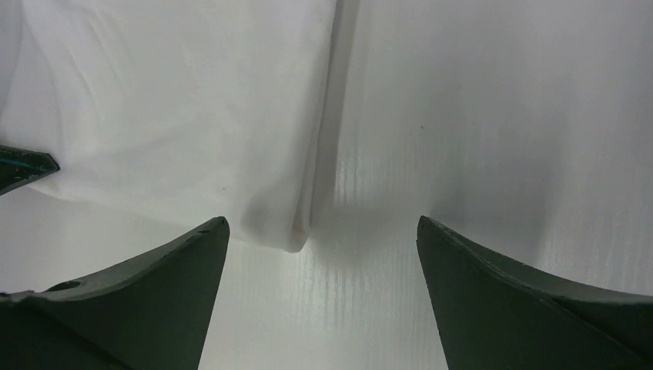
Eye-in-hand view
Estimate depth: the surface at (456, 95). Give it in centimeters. 15 cm
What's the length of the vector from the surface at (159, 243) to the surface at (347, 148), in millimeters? 145 mm
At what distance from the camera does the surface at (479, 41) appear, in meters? 0.14 m
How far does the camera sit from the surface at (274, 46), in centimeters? 18 cm
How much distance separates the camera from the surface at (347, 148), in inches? 7 in
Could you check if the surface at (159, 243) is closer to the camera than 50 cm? Yes
